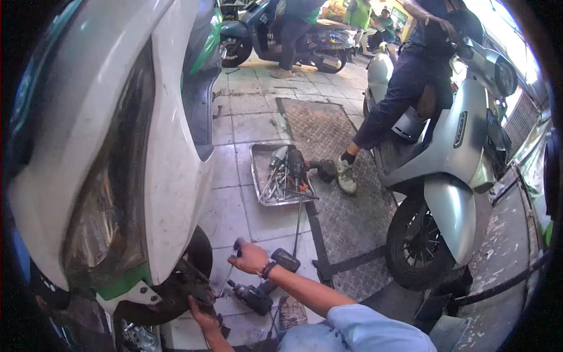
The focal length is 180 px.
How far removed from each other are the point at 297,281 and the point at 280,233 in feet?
1.314

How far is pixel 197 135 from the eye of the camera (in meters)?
0.554

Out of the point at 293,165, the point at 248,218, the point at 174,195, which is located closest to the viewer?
the point at 174,195

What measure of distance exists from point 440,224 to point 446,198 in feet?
0.316

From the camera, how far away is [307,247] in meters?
0.769

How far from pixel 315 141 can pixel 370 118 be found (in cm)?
43.3

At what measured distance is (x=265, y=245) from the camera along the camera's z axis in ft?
2.461

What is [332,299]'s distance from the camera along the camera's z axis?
36.1cm

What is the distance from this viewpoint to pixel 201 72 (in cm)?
67.8

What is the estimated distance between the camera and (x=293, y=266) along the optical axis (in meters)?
0.661

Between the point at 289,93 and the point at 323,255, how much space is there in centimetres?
139.1

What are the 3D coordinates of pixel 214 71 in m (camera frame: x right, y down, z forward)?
(-0.331, -0.500, 0.728)

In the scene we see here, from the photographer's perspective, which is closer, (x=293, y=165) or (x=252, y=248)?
(x=252, y=248)

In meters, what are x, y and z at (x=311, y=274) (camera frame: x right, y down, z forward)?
(0.125, 0.434, 0.688)

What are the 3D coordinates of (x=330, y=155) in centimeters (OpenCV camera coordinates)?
(31.0, -12.3, 114.0)

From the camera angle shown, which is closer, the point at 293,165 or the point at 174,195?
the point at 174,195

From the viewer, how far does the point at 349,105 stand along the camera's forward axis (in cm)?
164.7

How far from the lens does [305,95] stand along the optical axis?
1586mm

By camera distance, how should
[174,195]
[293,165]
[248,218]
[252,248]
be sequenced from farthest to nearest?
[293,165] → [248,218] → [252,248] → [174,195]

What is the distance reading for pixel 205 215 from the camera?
0.775 meters

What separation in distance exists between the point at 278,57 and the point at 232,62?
53.8 cm

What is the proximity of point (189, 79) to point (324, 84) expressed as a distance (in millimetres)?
1617
